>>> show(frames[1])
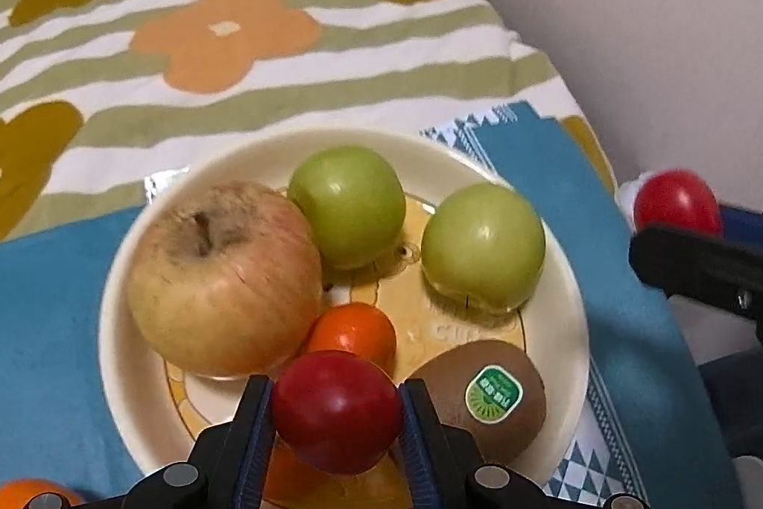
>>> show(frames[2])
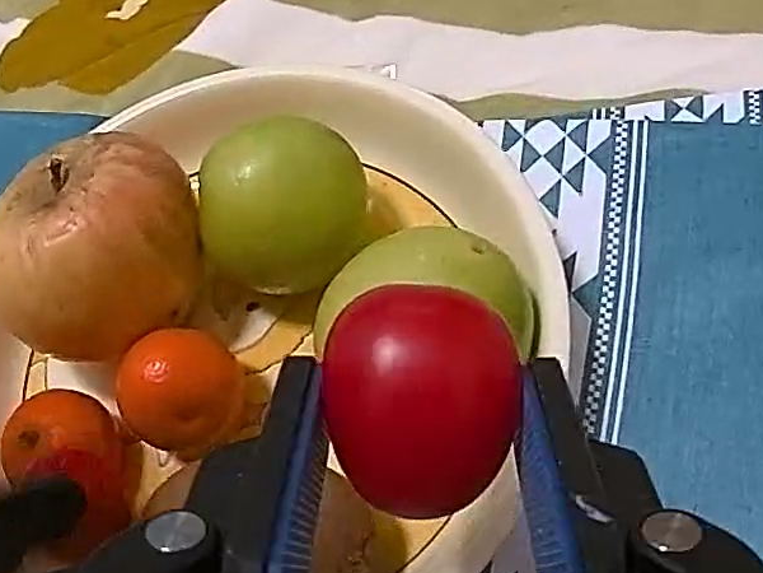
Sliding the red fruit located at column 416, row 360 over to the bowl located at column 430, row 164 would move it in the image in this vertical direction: up.
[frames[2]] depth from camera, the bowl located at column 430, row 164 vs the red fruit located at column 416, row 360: farther
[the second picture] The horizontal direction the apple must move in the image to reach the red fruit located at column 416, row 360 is right.
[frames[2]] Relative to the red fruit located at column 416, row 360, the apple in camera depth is farther.
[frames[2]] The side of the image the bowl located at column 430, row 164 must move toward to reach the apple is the left.
